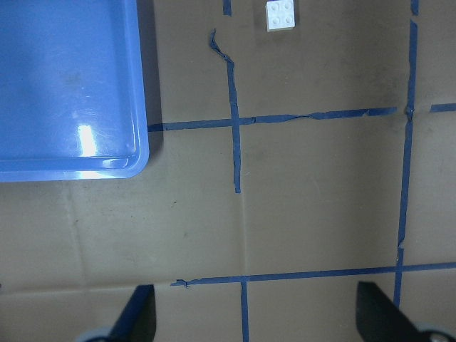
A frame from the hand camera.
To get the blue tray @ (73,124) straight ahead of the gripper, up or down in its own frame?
up
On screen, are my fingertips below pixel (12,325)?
no
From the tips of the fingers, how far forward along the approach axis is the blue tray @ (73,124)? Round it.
about 0.30m
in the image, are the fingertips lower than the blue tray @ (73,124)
yes
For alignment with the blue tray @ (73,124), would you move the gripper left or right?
left
